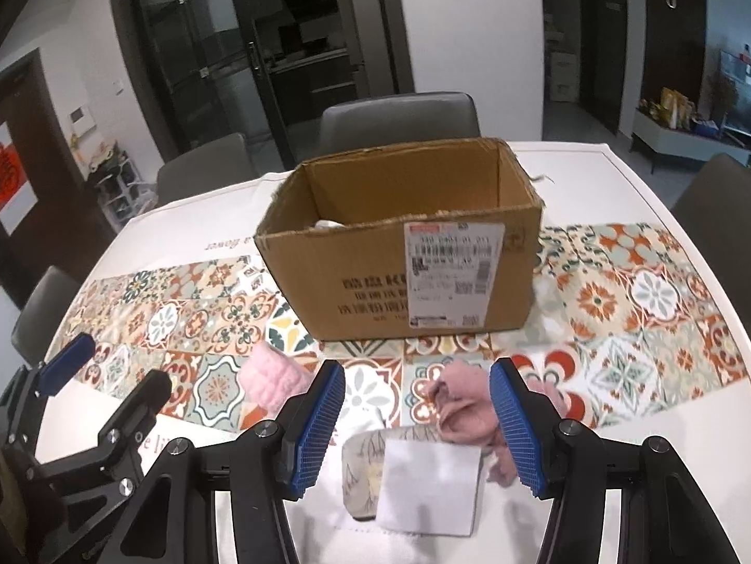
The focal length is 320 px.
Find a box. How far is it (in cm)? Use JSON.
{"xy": [410, 205], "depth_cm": 37.4}
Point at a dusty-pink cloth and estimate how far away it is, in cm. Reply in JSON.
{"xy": [271, 376], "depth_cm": 25.8}
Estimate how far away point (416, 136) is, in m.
0.66
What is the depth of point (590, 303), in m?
0.33
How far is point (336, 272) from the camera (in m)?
0.26
